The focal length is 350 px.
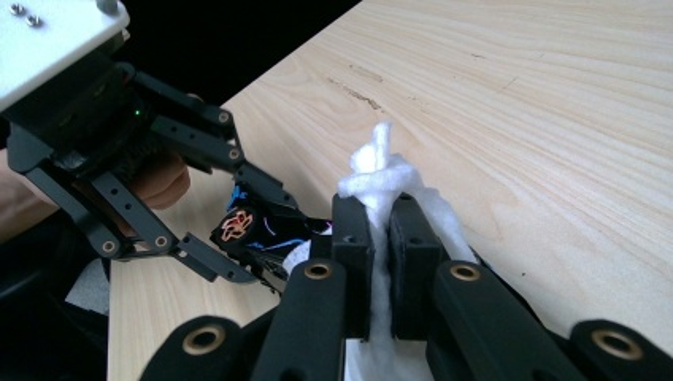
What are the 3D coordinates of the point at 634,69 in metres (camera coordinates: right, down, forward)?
(0.170, -0.069, 0.196)

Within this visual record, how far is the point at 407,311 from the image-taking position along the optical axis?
0.076m

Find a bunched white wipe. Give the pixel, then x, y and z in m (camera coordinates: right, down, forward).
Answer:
(378,170), at (0.012, -0.006, 0.101)

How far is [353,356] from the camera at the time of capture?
0.268 ft

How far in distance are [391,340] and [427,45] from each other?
0.933ft

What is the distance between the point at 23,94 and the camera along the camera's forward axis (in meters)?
0.115

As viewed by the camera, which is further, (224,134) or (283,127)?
(283,127)

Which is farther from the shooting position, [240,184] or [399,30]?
[399,30]

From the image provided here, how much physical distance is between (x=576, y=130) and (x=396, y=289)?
0.169 meters

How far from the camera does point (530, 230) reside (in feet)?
0.538

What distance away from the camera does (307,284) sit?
0.065 meters

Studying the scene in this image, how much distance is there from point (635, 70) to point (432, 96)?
11.7 cm

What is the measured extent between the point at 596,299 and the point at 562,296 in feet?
0.037

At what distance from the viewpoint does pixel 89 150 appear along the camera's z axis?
159mm

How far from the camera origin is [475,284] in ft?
0.209

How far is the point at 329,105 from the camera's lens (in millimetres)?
311

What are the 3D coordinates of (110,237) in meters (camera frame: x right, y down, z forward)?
(-0.104, 0.022, 0.158)

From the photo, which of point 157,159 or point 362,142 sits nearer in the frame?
point 157,159
